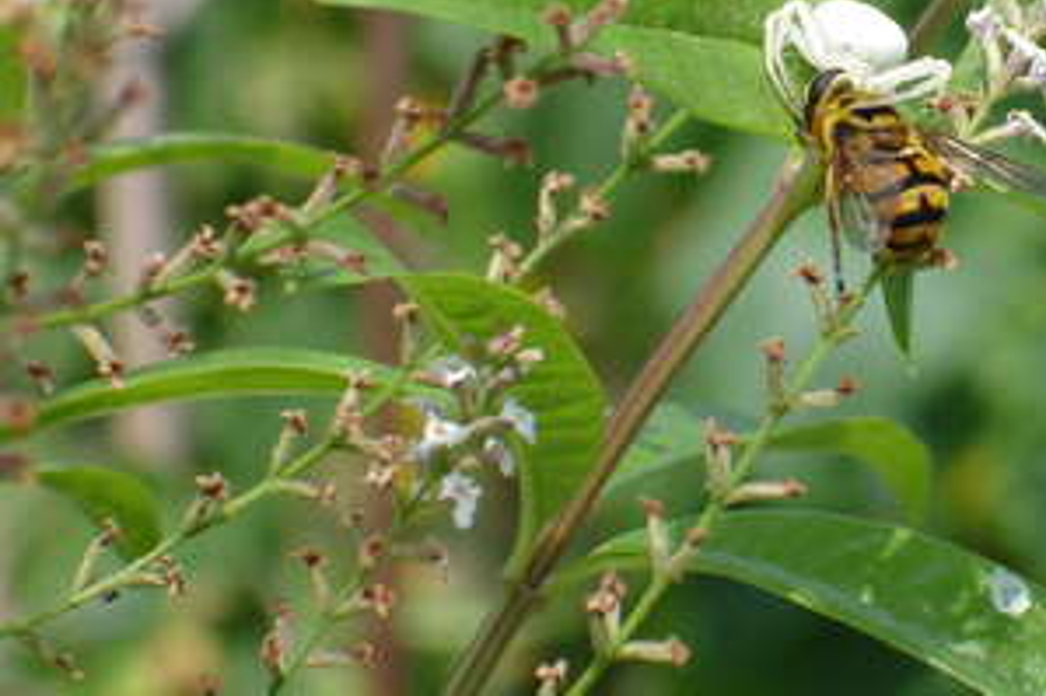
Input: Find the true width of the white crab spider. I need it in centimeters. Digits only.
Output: 0.8
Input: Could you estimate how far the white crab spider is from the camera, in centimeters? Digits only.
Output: 24.0
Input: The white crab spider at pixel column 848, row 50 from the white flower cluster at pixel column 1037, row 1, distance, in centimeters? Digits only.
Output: 1.4
